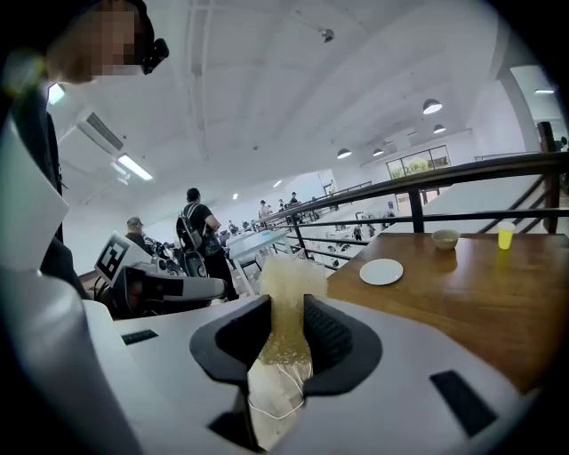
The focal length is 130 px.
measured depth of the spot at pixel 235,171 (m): 4.10
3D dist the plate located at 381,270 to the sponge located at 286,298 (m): 0.51
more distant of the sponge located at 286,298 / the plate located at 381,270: plate
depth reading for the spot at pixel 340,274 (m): 0.54
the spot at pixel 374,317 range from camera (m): 0.05
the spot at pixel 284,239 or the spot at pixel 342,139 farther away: spot at pixel 342,139
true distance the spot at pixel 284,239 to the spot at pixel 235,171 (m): 3.46
